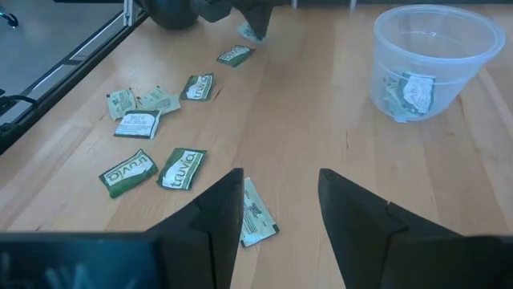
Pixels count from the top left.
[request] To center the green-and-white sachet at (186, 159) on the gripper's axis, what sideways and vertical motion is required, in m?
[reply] 0.084 m to the left, 0.056 m down
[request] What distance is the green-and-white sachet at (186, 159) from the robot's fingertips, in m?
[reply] 0.185 m
